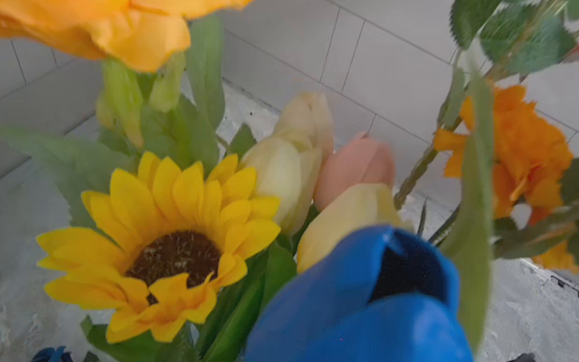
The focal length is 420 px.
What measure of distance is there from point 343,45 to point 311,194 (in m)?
0.419

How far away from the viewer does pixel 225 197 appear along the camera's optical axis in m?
0.154

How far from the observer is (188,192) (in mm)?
151

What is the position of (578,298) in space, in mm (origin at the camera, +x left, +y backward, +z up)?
(-375, -509, -142)

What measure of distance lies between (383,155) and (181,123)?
0.261 ft

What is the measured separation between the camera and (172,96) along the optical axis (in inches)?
5.62

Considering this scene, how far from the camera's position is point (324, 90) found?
23.78 inches

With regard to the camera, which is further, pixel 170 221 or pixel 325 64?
pixel 325 64

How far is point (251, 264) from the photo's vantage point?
16.1 centimetres

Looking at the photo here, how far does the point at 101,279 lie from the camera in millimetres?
141

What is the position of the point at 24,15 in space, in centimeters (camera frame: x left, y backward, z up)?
(6.7, -11.5, 4.1)

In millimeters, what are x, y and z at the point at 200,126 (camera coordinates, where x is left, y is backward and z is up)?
(31, -157, 19)

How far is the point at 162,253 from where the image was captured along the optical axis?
151 millimetres

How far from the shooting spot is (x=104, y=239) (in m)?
0.150

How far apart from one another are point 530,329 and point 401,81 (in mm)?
322

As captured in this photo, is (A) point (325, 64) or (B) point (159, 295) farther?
(A) point (325, 64)

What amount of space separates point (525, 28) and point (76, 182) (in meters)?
0.181

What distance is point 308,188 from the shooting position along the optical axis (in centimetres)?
16.4

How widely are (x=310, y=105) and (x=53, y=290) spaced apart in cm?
10.7

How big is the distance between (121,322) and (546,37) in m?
0.183
